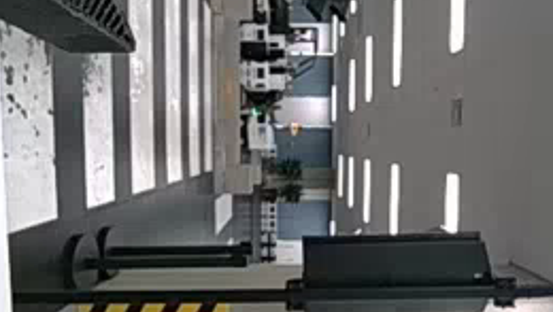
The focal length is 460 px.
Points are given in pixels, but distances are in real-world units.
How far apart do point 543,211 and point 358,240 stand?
1.737m

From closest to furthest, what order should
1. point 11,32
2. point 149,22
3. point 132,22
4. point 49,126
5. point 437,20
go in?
point 11,32 → point 49,126 → point 132,22 → point 149,22 → point 437,20

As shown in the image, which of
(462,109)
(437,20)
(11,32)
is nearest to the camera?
(11,32)

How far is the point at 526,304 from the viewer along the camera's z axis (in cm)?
236.5

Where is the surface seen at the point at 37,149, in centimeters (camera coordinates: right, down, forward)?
(-106.1, -2.5, 210.7)

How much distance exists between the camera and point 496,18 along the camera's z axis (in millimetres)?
3612

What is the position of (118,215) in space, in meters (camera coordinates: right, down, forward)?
(-1.041, 0.398, 3.077)

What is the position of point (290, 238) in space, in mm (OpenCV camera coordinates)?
(396, 2315, 12672)

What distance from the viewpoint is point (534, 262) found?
288.2 cm

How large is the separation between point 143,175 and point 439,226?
304.8 cm

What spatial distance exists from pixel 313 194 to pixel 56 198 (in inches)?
410.46

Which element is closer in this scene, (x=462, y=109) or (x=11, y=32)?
(x=11, y=32)

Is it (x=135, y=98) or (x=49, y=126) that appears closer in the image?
(x=49, y=126)

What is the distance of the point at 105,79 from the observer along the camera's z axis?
9.426 feet

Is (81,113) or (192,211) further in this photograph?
(192,211)

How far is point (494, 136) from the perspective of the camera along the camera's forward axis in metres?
3.582

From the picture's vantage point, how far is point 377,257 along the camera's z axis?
5.640 ft

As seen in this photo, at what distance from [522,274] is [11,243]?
2901mm

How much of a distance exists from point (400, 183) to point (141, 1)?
14.187ft

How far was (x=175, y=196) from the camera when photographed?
456.8cm

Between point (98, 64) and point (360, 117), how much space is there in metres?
7.112

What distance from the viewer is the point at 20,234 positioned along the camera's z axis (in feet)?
6.417

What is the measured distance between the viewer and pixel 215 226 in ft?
22.938
